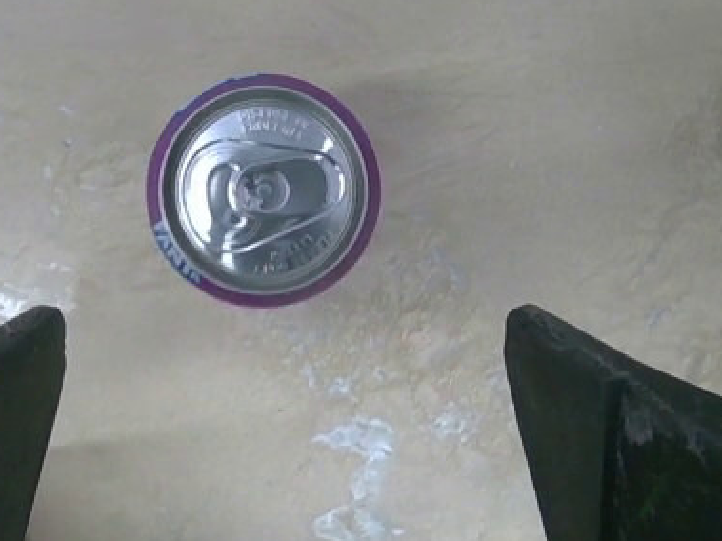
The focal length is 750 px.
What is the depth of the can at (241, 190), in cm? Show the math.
Physical size ~ 6.2 cm
Edge pixels: (147, 190), (380, 190)
Size in pixels = 380 - 147 = 233 px
Distance = focal length * physical size / size in pixels = 750 * 6.2 / 233 = 20.0 cm
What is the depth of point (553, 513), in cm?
12.4
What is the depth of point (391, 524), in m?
0.315
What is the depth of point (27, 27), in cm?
30.2
